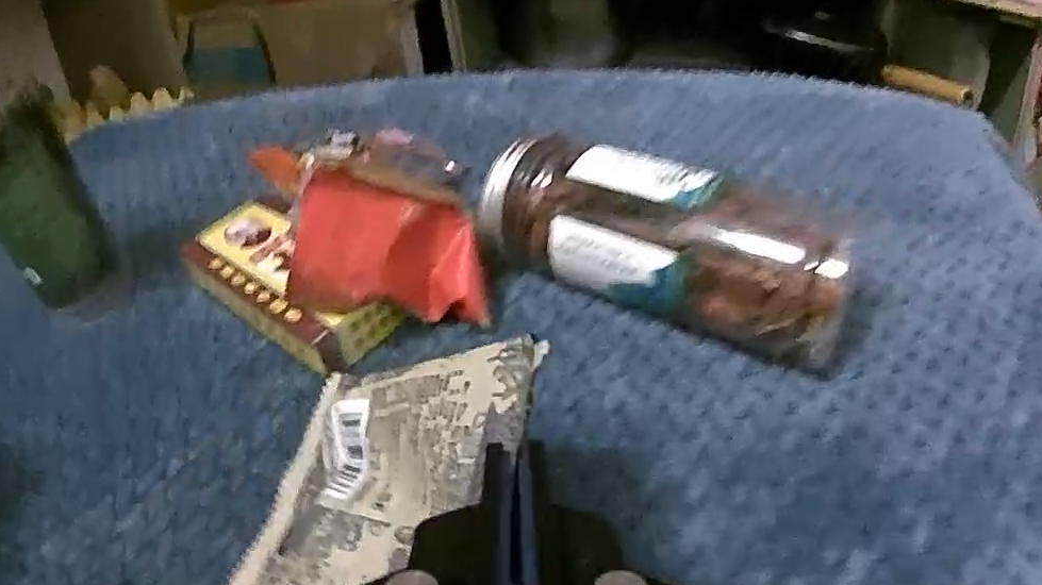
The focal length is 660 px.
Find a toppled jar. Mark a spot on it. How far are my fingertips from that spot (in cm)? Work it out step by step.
Where the fingertips would meet: at (516, 470), depth: about 12.9 cm
Toppled jar: at (699, 250), depth: about 22.1 cm
Forward = object depth - fingertip depth = 22.1 - 12.9 = 9.2 cm
Right of the fingertips: about 6.5 cm
Down from the fingertips: about -5.0 cm
Distance = sqrt(forward^2 + right^2 + down^2) = sqrt(9.2^2 + 6.5^2 + (-5.0)^2) = 12.3 cm
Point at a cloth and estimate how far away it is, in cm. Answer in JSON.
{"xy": [977, 495], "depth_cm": 16.6}
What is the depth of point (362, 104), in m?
0.42
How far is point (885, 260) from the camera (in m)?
0.26
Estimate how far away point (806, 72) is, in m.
0.69
